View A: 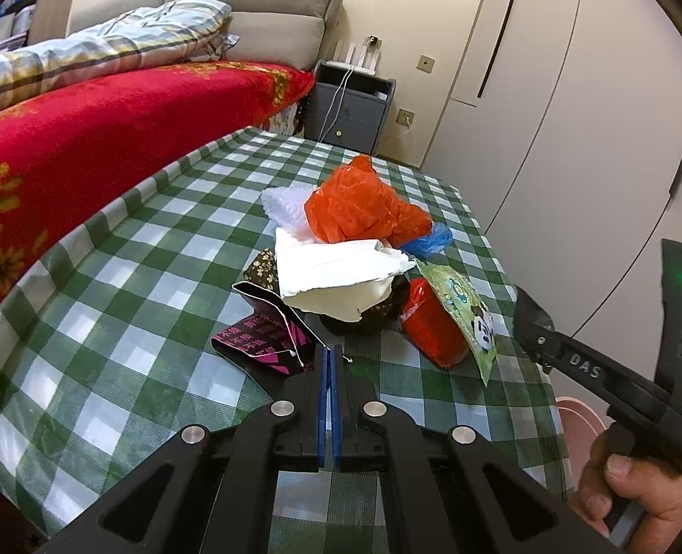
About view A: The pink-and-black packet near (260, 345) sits 157 millimeters from the camera.
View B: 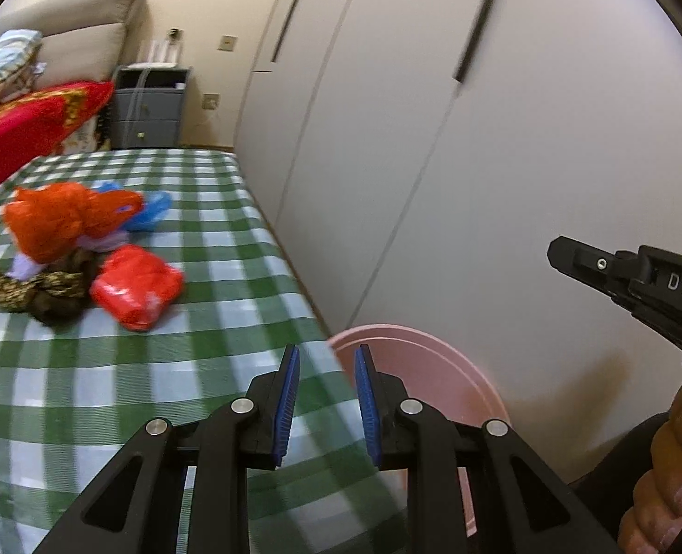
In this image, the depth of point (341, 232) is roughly 564 millimeters.
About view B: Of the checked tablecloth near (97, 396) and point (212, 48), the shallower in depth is the checked tablecloth near (97, 396).
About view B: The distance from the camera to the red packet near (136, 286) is 171 millimeters.
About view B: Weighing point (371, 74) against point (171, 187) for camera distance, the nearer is point (171, 187).
